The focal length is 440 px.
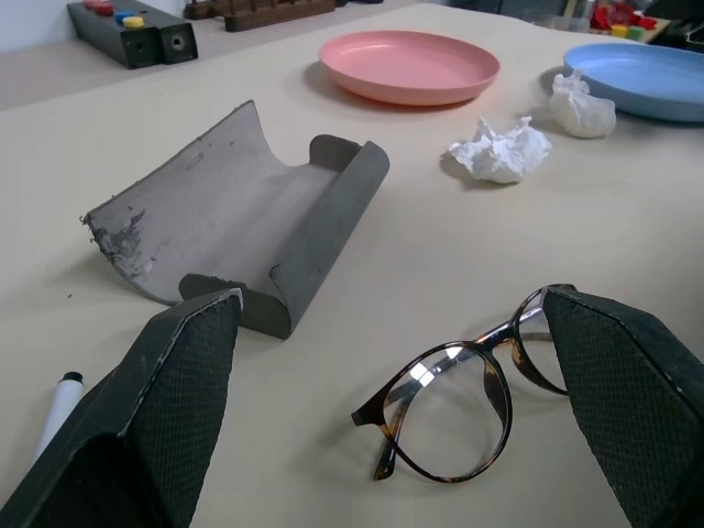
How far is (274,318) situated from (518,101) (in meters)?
0.37

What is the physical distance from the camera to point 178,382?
69mm

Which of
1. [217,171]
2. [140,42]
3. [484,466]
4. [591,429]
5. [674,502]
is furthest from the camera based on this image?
[140,42]

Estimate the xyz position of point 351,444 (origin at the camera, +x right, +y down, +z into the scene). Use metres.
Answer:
(0.000, 0.067, 0.162)

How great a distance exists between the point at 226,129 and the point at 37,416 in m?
0.19

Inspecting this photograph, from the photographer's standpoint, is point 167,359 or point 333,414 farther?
point 333,414

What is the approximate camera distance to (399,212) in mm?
281

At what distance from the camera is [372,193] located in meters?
0.28

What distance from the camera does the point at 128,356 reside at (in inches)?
2.63

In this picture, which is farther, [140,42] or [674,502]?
[140,42]

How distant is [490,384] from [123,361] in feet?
0.50

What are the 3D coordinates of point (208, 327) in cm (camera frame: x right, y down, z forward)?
(-2.7, 1.1, 8.2)

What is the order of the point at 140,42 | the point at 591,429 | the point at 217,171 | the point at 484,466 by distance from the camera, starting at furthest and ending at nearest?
1. the point at 140,42
2. the point at 217,171
3. the point at 484,466
4. the point at 591,429

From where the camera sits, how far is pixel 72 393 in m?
0.17

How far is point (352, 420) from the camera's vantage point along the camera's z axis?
0.17 m

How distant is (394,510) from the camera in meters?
0.14

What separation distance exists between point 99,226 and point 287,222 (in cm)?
10.2

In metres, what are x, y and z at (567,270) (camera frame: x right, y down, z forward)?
(0.120, 0.001, 0.241)

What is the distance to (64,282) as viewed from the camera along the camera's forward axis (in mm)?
222

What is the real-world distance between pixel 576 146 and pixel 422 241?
197 millimetres

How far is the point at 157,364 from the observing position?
64 millimetres

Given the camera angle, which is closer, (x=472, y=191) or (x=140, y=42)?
(x=472, y=191)

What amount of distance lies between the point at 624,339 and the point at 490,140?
0.28m
